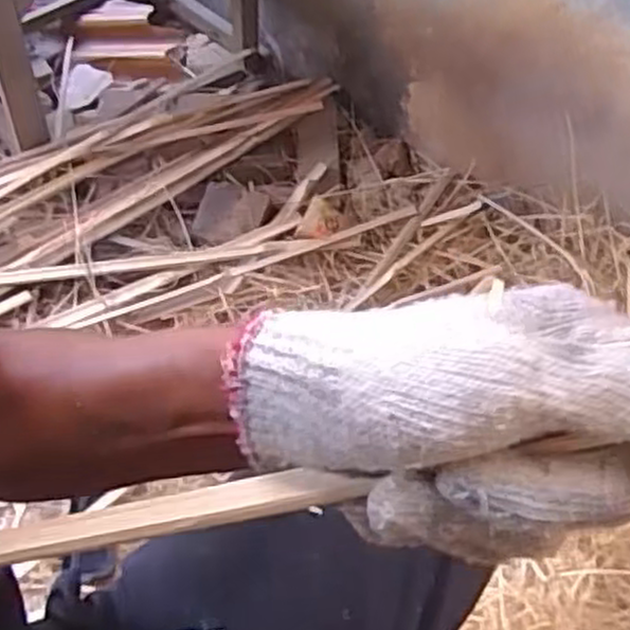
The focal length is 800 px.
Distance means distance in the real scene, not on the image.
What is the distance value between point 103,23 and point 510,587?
1327mm

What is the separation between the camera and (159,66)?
1544 mm

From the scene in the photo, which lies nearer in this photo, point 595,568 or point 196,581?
point 196,581

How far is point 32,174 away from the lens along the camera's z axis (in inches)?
48.34

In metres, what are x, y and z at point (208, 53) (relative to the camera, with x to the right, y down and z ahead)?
(-0.215, -0.524, 1.542)

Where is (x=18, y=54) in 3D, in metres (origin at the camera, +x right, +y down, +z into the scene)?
(-0.435, -0.383, 1.130)

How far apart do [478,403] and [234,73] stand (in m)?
1.279

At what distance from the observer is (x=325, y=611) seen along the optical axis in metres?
0.447

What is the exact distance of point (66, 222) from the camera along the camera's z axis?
3.880ft

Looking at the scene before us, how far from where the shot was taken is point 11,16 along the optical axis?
1.084m

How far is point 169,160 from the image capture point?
1267 mm

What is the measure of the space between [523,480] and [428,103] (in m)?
1.065

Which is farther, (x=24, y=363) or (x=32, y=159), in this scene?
(x=32, y=159)

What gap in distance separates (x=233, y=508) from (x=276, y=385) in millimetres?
43

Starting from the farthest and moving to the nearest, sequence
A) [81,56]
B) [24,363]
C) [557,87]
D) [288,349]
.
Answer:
1. [81,56]
2. [557,87]
3. [24,363]
4. [288,349]

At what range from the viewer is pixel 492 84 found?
3.614 ft

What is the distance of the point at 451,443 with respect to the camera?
221 millimetres

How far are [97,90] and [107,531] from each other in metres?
1.358

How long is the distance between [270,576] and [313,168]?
2.922 ft

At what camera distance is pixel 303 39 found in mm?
1369

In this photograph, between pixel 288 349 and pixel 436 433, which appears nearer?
pixel 436 433

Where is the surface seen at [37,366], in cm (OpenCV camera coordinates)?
(-12.0, 2.1, 35.0)

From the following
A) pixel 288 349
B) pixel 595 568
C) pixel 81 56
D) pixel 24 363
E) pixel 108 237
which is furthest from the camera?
pixel 81 56
